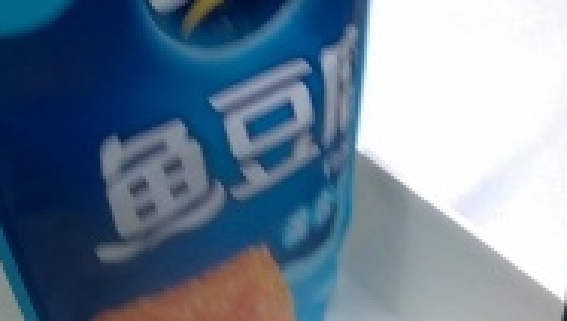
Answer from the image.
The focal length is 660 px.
<question>Estimate how far from the lens pixel (535,240) is. Measure in cm.</question>
<answer>Looking through the camera, pixel (535,240) is about 38.6cm away.</answer>
<question>Estimate how far from the lens pixel (150,65) is. Measure in cm.</question>
<answer>Looking through the camera, pixel (150,65) is about 17.4cm away.</answer>
<question>Estimate how far from the lens pixel (222,252) is. Measure in cm.</question>
<answer>Looking through the camera, pixel (222,252) is about 21.8cm away.</answer>
<question>Estimate how far from the lens pixel (535,137) is. Measure in cm.</question>
<answer>Looking through the camera, pixel (535,137) is about 45.4cm away.</answer>
<question>Estimate how far from the lens pixel (565,189) is. Measure in cm.</question>
<answer>Looking through the camera, pixel (565,189) is about 41.8cm away.</answer>
<question>Estimate how far from the lens pixel (283,158) is. Measure in cm.</question>
<answer>Looking through the camera, pixel (283,158) is about 22.1cm away.</answer>
<question>How far would I have to move to get from pixel (228,22) to pixel (535,137) in a straight line (cm)?</question>
<answer>The direct distance between pixel (228,22) and pixel (535,137) works out to 32.2cm.</answer>
<question>What's the 3D distance pixel (222,252) to pixel (283,158) (cm)?</question>
<answer>Pixel (222,252) and pixel (283,158) are 3.7cm apart.</answer>
